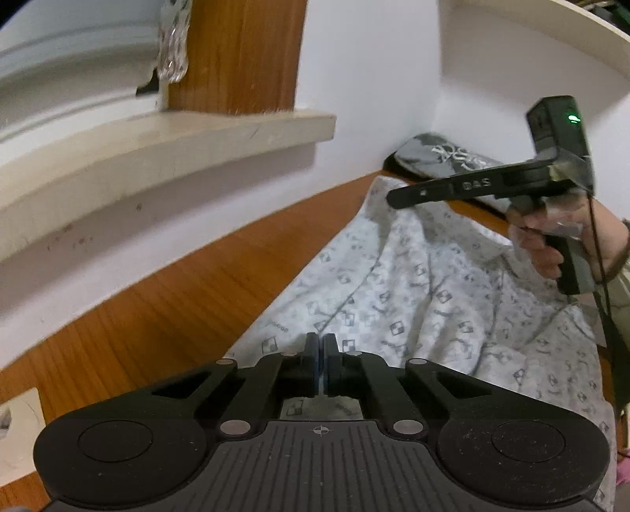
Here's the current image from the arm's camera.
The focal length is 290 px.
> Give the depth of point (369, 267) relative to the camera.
about 24.7 cm
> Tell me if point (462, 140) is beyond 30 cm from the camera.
yes
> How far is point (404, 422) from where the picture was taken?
about 6.1 cm
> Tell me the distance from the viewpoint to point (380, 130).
about 44.5 cm
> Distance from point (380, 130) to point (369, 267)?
about 31.0 cm
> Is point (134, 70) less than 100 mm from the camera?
no
